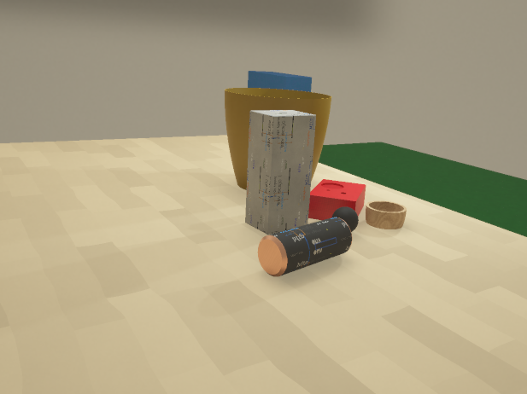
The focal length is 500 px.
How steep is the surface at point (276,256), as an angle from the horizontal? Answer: 90 deg.
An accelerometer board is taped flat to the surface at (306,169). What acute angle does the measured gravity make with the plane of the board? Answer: 0 deg.
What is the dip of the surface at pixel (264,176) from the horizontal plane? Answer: 90 deg.
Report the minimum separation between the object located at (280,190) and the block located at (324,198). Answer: 2.5 centimetres.
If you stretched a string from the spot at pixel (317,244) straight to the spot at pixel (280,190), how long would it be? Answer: 14.8 centimetres.
